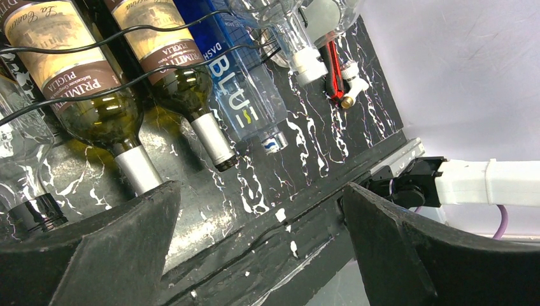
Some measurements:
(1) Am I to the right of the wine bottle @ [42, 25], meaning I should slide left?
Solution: Yes
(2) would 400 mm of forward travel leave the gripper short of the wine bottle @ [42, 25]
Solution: No
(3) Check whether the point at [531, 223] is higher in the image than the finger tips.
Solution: No
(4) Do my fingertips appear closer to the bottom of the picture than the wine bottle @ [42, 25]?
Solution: Yes
